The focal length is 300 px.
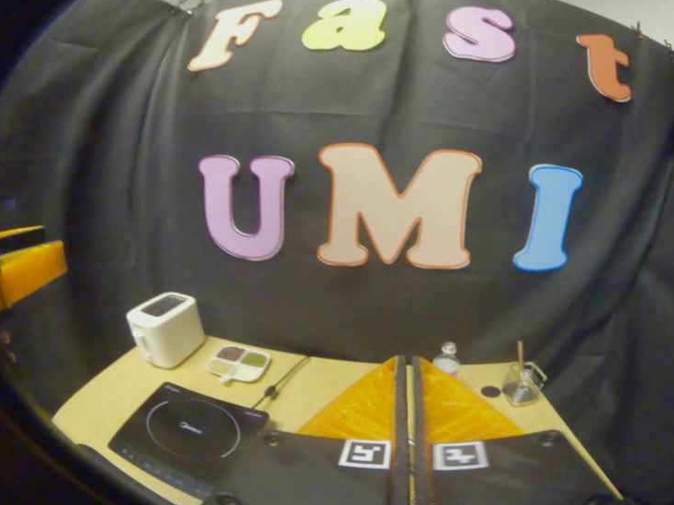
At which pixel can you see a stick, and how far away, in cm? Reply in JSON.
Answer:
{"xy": [520, 353], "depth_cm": 60.4}

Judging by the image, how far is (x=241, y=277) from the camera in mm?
790

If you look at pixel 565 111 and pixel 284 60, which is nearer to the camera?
pixel 565 111

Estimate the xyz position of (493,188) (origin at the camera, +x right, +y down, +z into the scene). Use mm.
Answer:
(354, -167, 597)

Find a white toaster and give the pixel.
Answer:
[165, 329]

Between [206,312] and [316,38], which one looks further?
[206,312]

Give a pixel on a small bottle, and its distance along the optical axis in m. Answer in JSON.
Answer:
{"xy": [447, 356], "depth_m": 0.585}

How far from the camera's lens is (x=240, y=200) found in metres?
0.73

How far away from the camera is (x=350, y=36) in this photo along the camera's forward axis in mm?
572

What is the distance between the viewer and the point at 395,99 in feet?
1.94

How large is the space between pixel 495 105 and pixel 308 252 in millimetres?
609

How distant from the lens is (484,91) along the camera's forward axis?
0.53 metres

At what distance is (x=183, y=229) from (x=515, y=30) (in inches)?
43.81

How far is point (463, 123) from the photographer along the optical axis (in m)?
0.57

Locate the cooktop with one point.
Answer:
(189,433)

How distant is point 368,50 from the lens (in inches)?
22.49

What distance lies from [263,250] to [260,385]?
0.39 m

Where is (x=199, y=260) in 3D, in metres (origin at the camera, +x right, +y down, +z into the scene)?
(-0.410, 0.034, 0.808)

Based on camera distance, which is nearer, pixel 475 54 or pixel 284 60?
pixel 475 54

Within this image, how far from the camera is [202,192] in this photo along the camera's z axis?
751mm

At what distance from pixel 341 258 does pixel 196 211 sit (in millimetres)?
442

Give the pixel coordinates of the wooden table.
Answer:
[98,396]
